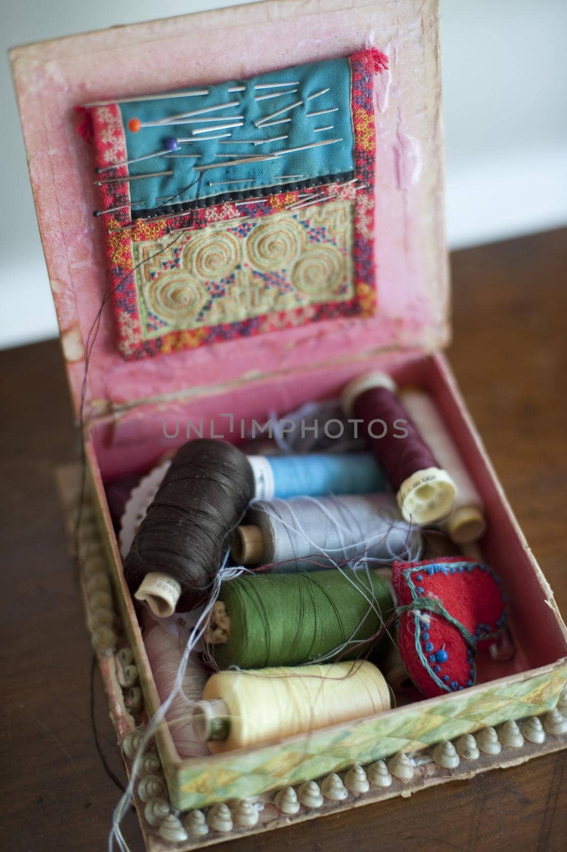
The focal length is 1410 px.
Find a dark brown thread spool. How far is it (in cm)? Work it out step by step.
Location: (188, 526)
Edges: (153, 611), (226, 442)
Span in the image = sqrt((226 - 153)**2 + (611 - 442)**2) = 184 px
True span ~ 6.0 cm
Distance from the camera = focal length * true span / span in the image = 1410 * 6.0 / 184 = 46.0 cm
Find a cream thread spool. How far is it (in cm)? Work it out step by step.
Location: (285, 701)
Edges: (193, 718), (386, 684)
Span in the image = sqrt((386 - 193)**2 + (718 - 684)**2) = 196 px
True span ~ 6.0 cm
Distance from the camera = focal length * true span / span in the image = 1410 * 6.0 / 196 = 43.2 cm
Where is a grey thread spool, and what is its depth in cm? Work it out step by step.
Location: (323, 532)
Edges: (233, 539), (415, 528)
Span in the image = sqrt((415 - 233)**2 + (539 - 528)**2) = 182 px
True span ~ 6.3 cm
Distance from the camera = focal length * true span / span in the image = 1410 * 6.3 / 182 = 48.8 cm
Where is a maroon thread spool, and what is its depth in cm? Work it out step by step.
Location: (400, 449)
Edges: (359, 376), (439, 519)
Span in the image = sqrt((439 - 359)**2 + (519 - 376)**2) = 164 px
True span ~ 5.8 cm
Distance from the camera = focal length * true span / span in the image = 1410 * 5.8 / 164 = 49.9 cm
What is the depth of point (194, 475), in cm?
46.9
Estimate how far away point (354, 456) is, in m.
0.514
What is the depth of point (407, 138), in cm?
48.3
